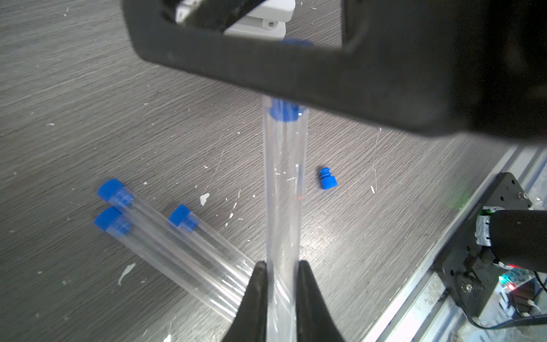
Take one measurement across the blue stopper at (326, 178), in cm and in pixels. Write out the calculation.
Physical size: about 2.1 cm
Endpoints: (323, 168), (330, 188)
Size in pixels = sqrt((330 - 323)^2 + (188 - 168)^2) = 21 px
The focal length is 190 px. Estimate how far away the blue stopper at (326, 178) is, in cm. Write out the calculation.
Depth = focal length * physical size / size in pixels = 190 * 2.1 / 21 = 19.0 cm
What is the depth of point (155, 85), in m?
0.181
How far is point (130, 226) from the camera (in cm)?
14.9
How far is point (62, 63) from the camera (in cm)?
16.0
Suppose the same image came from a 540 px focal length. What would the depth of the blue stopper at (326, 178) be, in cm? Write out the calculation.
Depth = focal length * physical size / size in pixels = 540 * 2.1 / 21 = 54.0 cm
